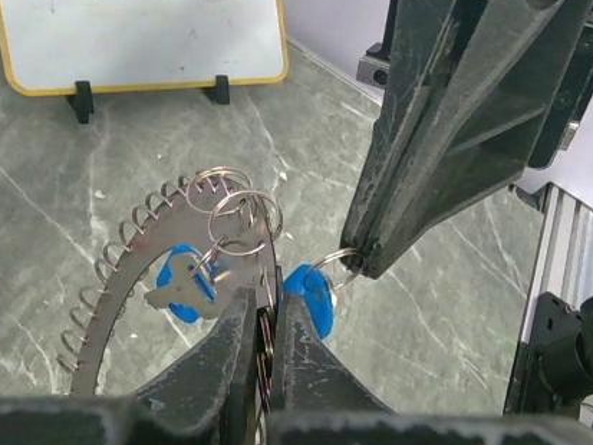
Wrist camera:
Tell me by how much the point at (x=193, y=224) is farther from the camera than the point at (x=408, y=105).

The point at (x=193, y=224) is more remote from the camera than the point at (x=408, y=105) by 4.7 cm.

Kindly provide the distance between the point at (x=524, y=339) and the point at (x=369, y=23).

Straight-line distance, the point at (x=524, y=339) to the point at (x=369, y=23): 43.6 cm.

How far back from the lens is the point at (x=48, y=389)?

In this image, the depth of the point at (x=48, y=389) is roughly 42.3 cm.

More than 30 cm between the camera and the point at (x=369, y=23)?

yes

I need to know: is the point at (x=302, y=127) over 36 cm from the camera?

yes

